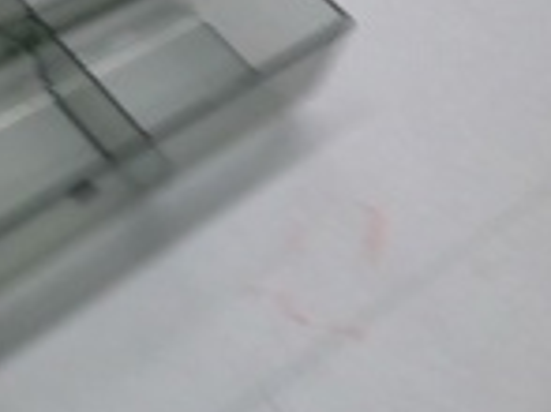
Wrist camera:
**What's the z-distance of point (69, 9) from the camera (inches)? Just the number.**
9.3

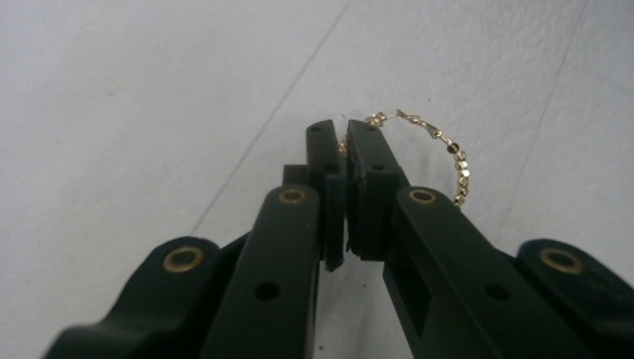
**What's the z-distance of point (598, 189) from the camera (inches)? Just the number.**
4.8

